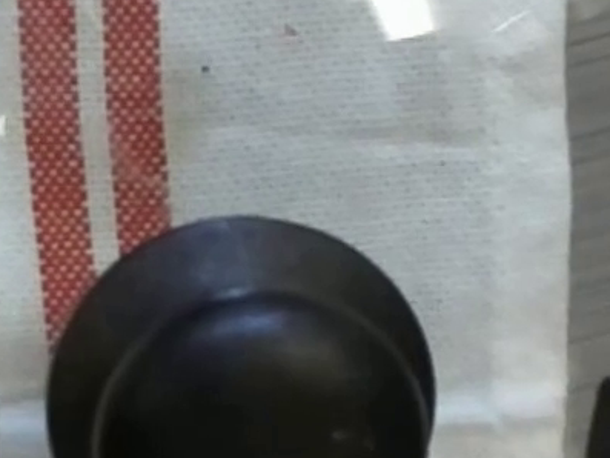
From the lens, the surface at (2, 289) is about 20cm away.
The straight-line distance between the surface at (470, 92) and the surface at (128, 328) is 8cm.
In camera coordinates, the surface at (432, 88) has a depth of 20cm.
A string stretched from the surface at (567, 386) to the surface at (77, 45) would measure 11cm.
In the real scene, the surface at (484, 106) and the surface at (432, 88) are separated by 1cm, point to point.
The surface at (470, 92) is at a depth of 21cm.
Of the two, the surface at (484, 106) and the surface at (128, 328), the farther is the surface at (484, 106).
